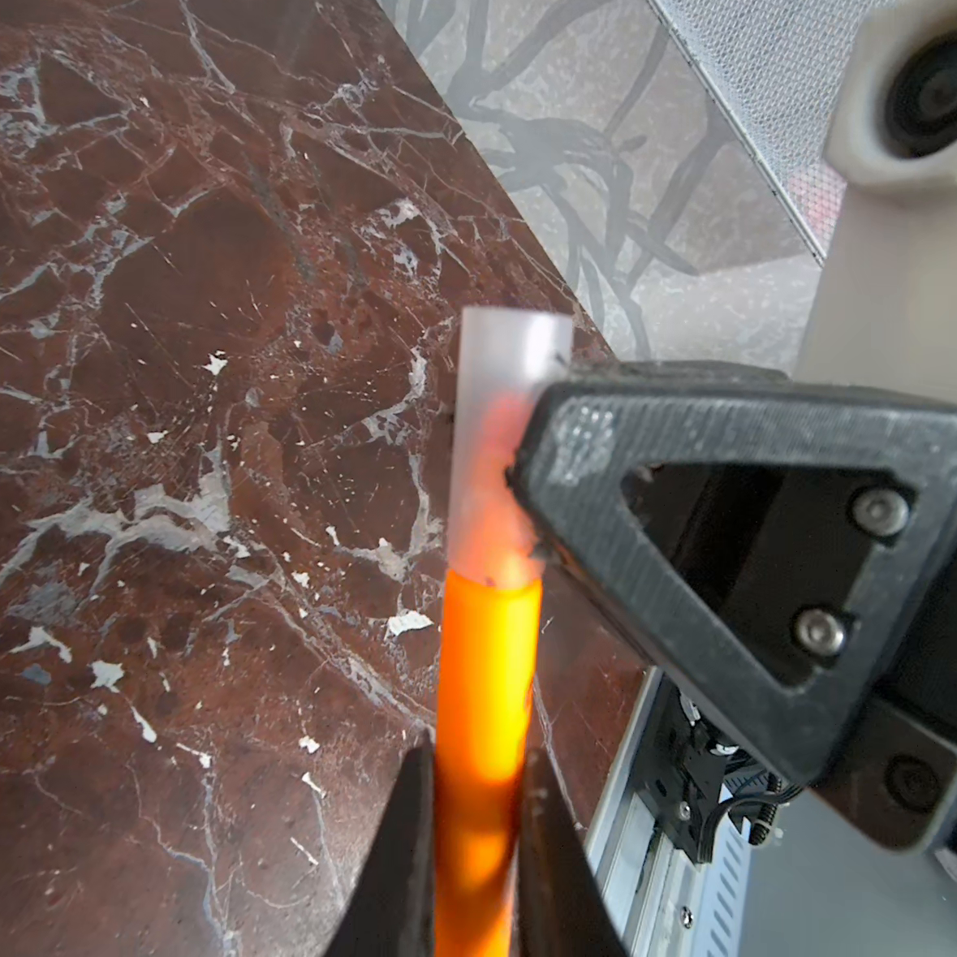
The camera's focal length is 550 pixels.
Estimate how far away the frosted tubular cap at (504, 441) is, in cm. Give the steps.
Real span ≈ 3.5 cm
Edge pixels: (489, 586), (518, 309)
Span in the image = √((518 - 489)² + (586 - 309)²) = 279 px
Distance from the camera = focal length · real span / span in the image = 550 · 3.5 / 279 = 6.9 cm
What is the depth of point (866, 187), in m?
0.114
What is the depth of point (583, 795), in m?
0.314
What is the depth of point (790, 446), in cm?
8.2
